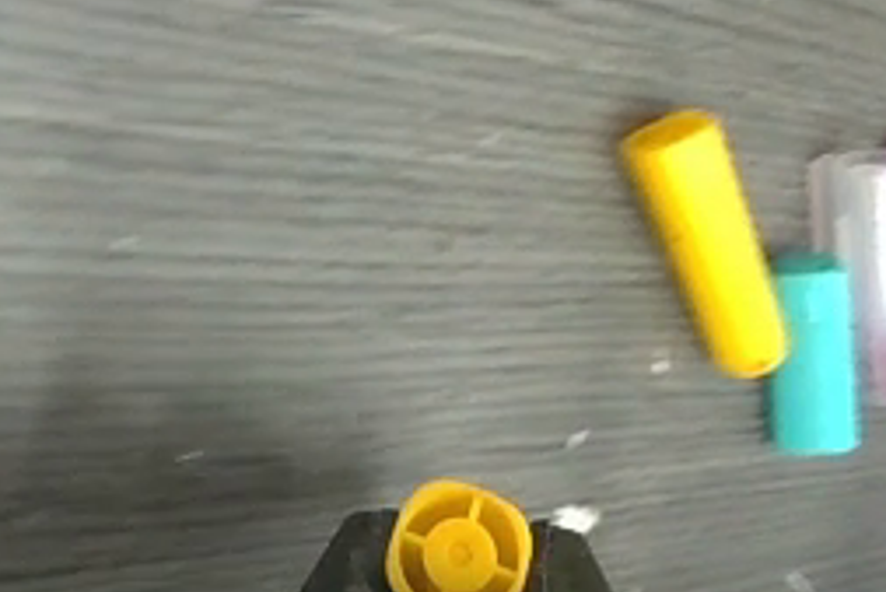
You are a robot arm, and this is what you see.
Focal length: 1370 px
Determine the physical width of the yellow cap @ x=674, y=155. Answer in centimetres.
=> Approximately 1.1 centimetres
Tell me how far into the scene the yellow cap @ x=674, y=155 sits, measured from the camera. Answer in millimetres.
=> Approximately 171 millimetres
